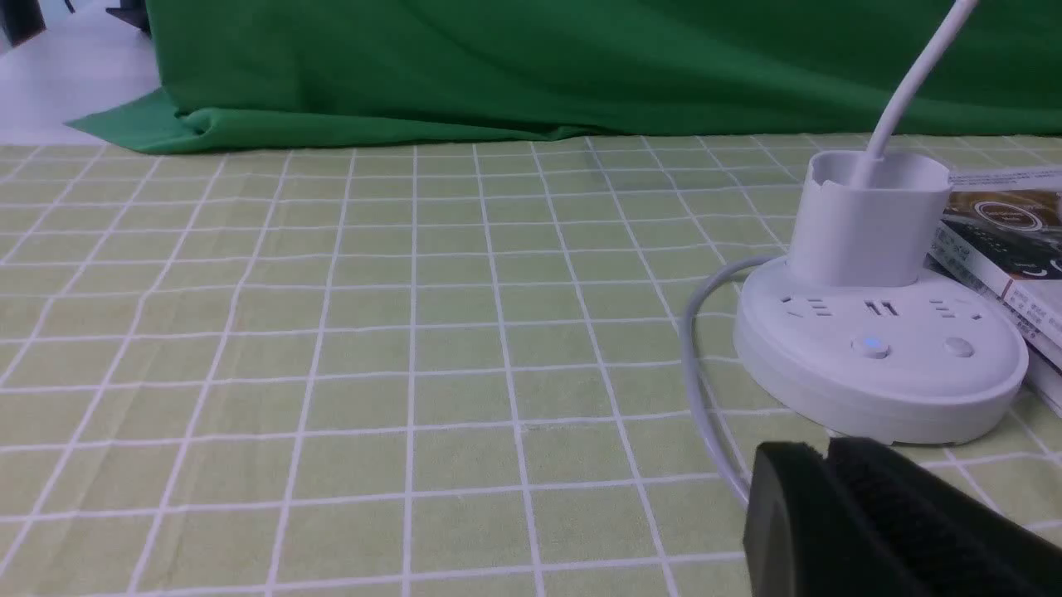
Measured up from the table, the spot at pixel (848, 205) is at 76 mm.
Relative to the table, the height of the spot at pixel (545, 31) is 85 mm.
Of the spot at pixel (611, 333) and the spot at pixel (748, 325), the spot at pixel (611, 333) is lower.
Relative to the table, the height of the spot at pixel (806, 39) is 77 mm.
